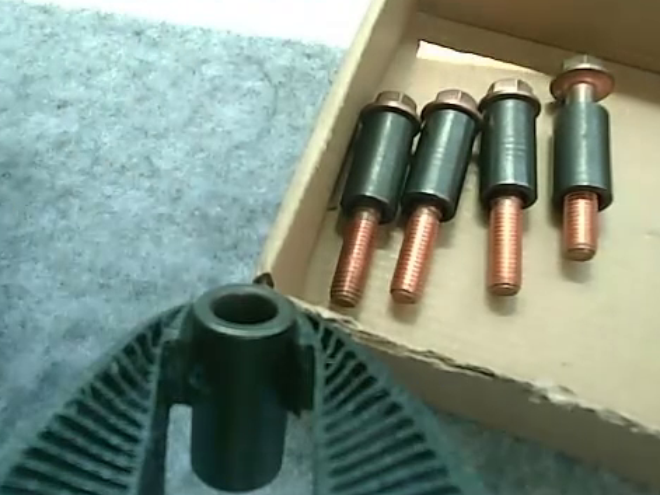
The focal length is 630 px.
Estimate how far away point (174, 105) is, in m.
0.23
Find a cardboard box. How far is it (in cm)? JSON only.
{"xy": [638, 24], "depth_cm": 22.5}
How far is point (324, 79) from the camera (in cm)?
23.9
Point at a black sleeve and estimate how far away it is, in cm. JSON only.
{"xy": [238, 394], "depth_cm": 11.5}
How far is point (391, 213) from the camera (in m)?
0.20
